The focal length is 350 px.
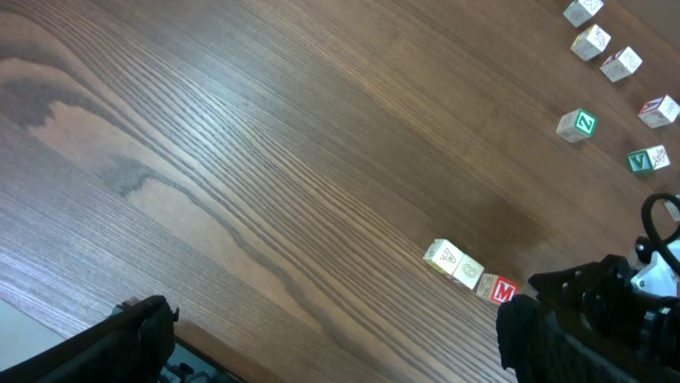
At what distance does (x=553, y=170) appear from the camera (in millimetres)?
472

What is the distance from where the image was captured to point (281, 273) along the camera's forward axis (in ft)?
1.270

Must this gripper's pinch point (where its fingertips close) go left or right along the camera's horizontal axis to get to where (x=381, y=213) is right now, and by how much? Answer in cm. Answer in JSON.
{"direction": "right", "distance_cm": 5.1}

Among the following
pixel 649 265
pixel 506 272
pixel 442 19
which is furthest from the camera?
pixel 442 19

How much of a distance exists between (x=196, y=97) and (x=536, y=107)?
449 millimetres

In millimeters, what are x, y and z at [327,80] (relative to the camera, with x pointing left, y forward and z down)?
(16, 429, -139)

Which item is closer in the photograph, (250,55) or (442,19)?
(250,55)

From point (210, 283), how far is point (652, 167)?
1.956ft

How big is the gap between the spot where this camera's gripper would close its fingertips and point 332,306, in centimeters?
31.2

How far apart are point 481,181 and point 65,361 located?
45.5 centimetres

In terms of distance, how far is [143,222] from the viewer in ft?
1.209

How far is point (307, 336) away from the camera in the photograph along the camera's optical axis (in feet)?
1.256

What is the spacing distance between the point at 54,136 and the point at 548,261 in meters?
0.605

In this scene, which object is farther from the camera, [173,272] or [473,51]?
[473,51]

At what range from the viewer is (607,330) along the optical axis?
313 mm

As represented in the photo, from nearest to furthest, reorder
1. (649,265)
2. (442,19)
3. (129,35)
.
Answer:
1. (649,265)
2. (129,35)
3. (442,19)

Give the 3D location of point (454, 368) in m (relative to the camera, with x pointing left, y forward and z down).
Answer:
(-0.135, 0.408, 0.210)

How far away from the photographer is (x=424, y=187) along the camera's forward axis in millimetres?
433

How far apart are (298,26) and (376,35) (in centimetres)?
10.3

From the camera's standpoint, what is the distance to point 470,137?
455 millimetres

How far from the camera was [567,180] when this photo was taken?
0.474 metres

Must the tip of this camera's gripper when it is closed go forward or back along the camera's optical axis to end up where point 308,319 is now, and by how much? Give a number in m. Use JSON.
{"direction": "forward", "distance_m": 0.290}

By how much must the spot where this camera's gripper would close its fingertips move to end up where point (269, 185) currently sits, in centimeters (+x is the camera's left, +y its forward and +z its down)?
(8.1, 30.3, -4.1)

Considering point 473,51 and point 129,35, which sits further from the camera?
point 473,51

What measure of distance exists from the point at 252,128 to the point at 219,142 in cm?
4.1

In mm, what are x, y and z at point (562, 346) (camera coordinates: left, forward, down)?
(-47, 72, 32)

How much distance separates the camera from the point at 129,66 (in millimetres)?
387
